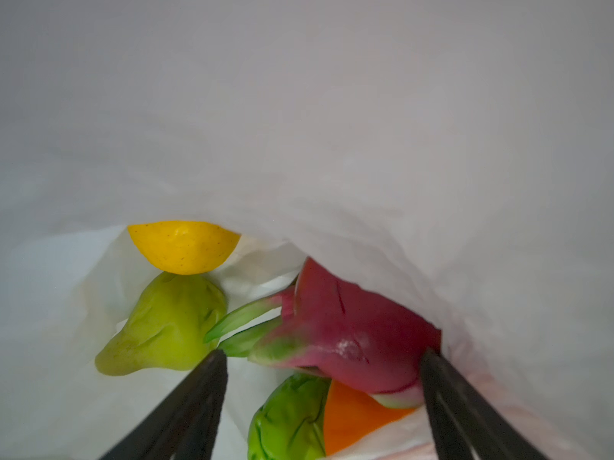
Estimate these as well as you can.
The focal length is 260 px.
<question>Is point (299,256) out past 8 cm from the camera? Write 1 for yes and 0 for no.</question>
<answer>1</answer>
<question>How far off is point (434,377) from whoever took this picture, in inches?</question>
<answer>Point (434,377) sits about 3.3 in away.</answer>
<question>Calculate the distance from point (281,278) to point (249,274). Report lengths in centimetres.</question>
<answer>3.2 cm</answer>
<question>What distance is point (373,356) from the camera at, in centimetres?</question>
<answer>That's 10.0 cm.</answer>
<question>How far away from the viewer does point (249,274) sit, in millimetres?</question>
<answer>Close to 221 mm.</answer>
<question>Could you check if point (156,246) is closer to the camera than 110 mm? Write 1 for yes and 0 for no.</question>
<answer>0</answer>
